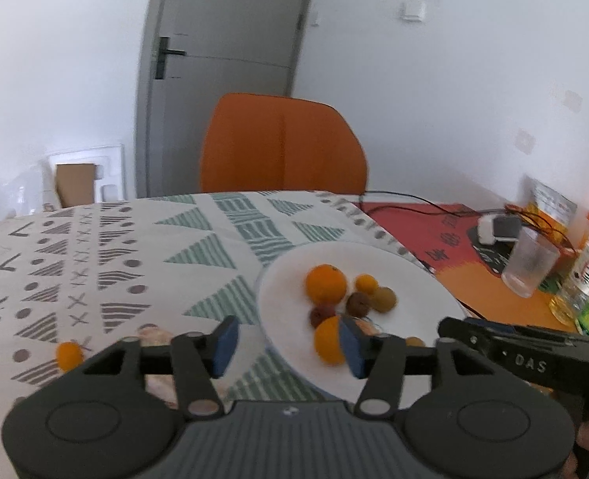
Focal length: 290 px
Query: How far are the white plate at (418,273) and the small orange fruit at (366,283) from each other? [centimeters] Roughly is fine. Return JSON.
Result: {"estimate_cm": 7}
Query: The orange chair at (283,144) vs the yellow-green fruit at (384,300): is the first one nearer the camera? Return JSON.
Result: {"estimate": false}
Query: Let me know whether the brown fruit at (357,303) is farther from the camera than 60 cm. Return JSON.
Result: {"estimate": false}
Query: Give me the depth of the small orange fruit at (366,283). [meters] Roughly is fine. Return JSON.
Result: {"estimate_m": 0.30}
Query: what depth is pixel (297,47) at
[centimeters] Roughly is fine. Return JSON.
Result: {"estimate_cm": 147}
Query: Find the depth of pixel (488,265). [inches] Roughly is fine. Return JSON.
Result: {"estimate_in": 18}
